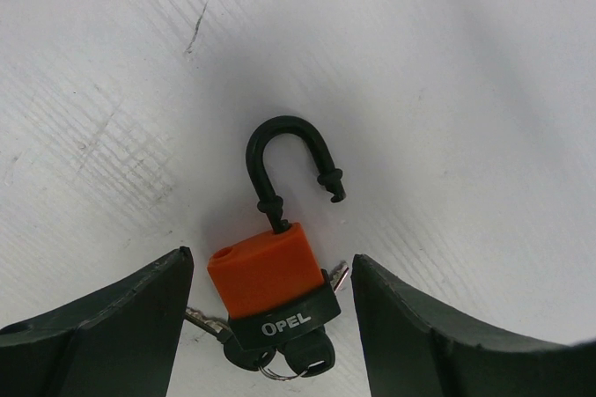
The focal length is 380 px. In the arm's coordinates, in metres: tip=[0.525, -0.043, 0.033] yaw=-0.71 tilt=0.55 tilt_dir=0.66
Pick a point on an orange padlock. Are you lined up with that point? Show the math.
Orange padlock: at (268, 276)
Going straight down, the gripper lands at: (270, 259)
Error right in the picture ~ 0.000 m
Error up in the picture ~ -0.006 m
Picture right, in the arm's axes = (cos(yaw), sin(yaw)) = (cos(-0.71), sin(-0.71)) = (0.758, -0.652)
Picture up, in the arm's axes = (-sin(yaw), cos(yaw)) = (0.652, 0.758)
Move = error right * picture right + error up * picture up = 0.000 * (0.758, -0.652) + (-0.006) * (0.652, 0.758) = (-0.004, -0.005) m
Goal = tip + move = (0.525, -0.043) + (-0.004, -0.005) = (0.521, -0.048) m
Length of the move = sqrt((-0.004)**2 + (-0.005)**2) = 0.006 m
Lined up (within 0.02 m)? 0.006 < 0.02, so yes
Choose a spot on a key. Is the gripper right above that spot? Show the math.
Key: at (247, 360)
Going straight down, the gripper lands at: (270, 259)
Error right in the picture ~ -0.010 m
Error up in the picture ~ -0.056 m
Picture right, in the arm's axes = (cos(yaw), sin(yaw)) = (cos(-0.71), sin(-0.71)) = (0.758, -0.652)
Picture up, in the arm's axes = (-sin(yaw), cos(yaw)) = (0.652, 0.758)
Move = error right * picture right + error up * picture up = -0.010 * (0.758, -0.652) + (-0.056) * (0.652, 0.758) = (-0.044, -0.036) m
Goal = tip + move = (0.525, -0.043) + (-0.044, -0.036) = (0.481, -0.079) m
Length of the move = sqrt((-0.044)**2 + (-0.036)**2) = 0.057 m
Lined up (within 0.02 m)? 0.057 >= 0.02, so no
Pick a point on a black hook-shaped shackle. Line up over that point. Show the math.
Black hook-shaped shackle: at (281, 125)
Going straight down, the gripper lands at: (270, 259)
Error right in the picture ~ 0.007 m
Error up in the picture ~ 0.049 m
Picture right, in the arm's axes = (cos(yaw), sin(yaw)) = (cos(-0.71), sin(-0.71)) = (0.758, -0.652)
Picture up, in the arm's axes = (-sin(yaw), cos(yaw)) = (0.652, 0.758)
Move = error right * picture right + error up * picture up = 0.007 * (0.758, -0.652) + 0.049 * (0.652, 0.758) = (0.037, 0.033) m
Goal = tip + move = (0.525, -0.043) + (0.037, 0.033) = (0.562, -0.010) m
Length of the move = sqrt(0.037**2 + 0.033**2) = 0.050 m
Lined up to begin with (within 0.02 m)? 0.050 >= 0.02, so no
